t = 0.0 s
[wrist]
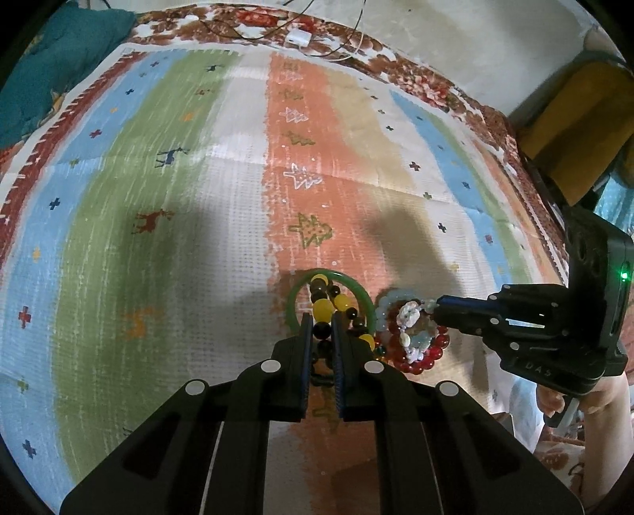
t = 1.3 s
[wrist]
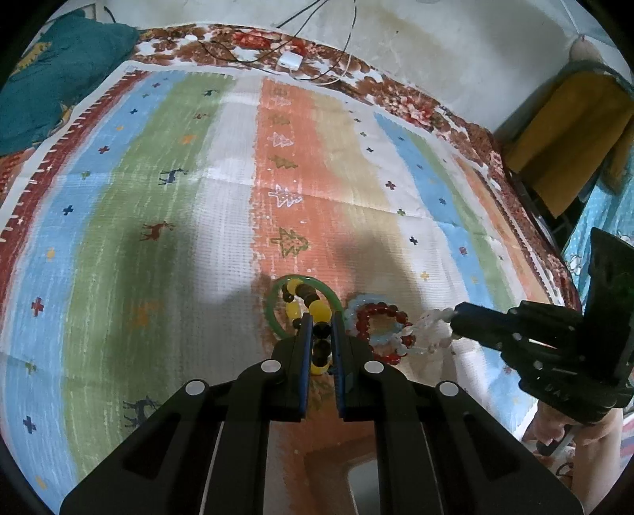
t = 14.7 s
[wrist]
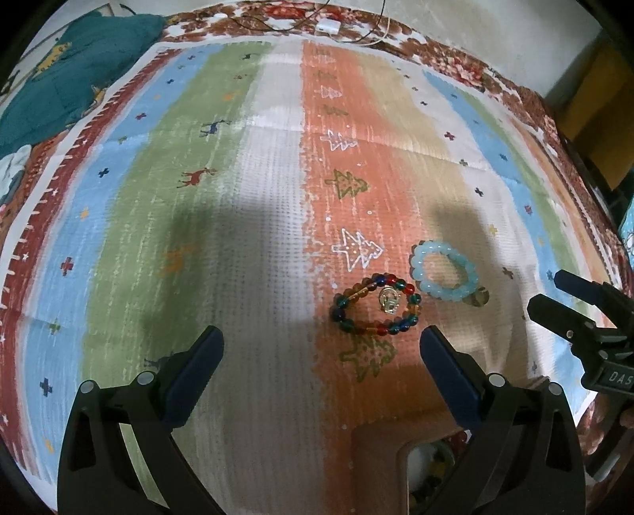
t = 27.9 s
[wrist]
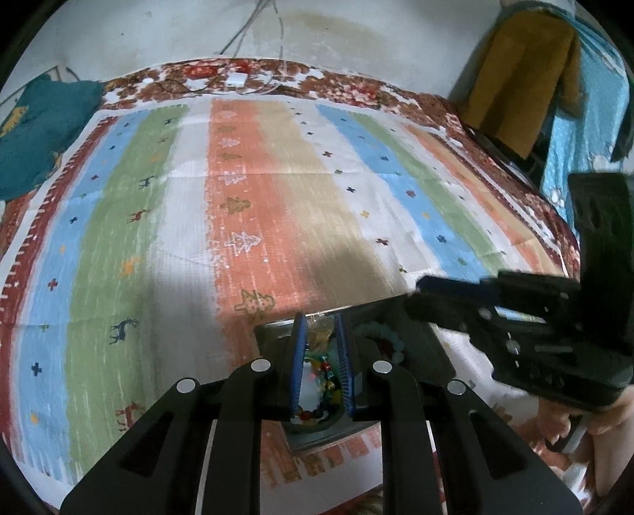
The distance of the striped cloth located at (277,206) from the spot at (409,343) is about 24.3 centimetres.
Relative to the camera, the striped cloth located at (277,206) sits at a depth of 33.2 centimetres.
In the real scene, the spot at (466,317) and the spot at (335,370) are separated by 12.8 centimetres, point to point.
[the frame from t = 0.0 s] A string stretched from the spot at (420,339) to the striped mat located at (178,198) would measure 24.7 centimetres.
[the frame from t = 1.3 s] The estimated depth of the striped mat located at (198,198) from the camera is 23.6 centimetres.
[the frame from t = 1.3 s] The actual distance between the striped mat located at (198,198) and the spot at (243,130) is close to 16.5 centimetres.
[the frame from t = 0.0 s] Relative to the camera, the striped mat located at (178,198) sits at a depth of 18.1 centimetres.
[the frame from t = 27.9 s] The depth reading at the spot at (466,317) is 10.8 centimetres.
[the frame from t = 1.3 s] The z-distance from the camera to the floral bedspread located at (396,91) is 73.6 centimetres.
